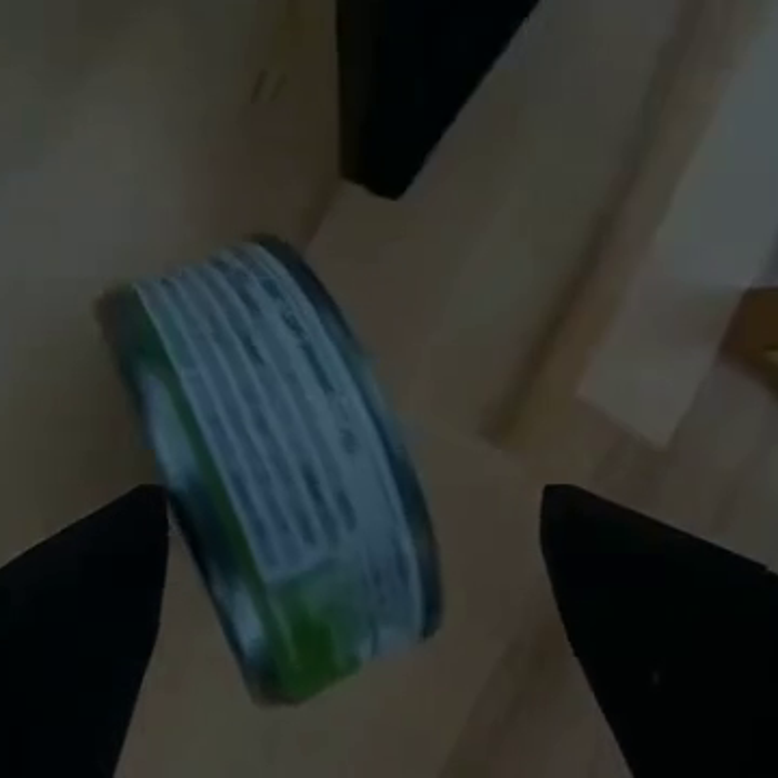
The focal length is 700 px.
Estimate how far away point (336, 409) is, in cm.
9.9
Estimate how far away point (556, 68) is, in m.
0.206
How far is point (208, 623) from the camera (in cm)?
18.5
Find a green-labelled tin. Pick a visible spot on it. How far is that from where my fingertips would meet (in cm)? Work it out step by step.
Where the fingertips would meet: at (358, 513), depth ≈ 10.9 cm
Green-labelled tin: at (273, 433), depth ≈ 9.7 cm
Forward = object depth − fingertip depth = 9.7 − 10.9 = -1.2 cm
Right of the fingertips ≈ -1.3 cm
Down from the fingertips ≈ -1.3 cm
Total distance = √(forward² + right² + down²) = √((-1.2)² + (-1.3)² + (-1.3)²) = 2.2 cm
